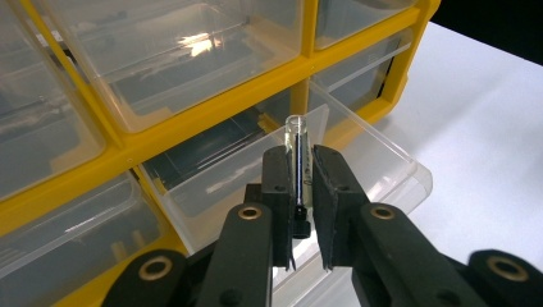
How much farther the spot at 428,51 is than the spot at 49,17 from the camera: 31.1 cm.
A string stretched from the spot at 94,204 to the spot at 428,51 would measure 44.4 cm.
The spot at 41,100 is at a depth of 10.3 cm.
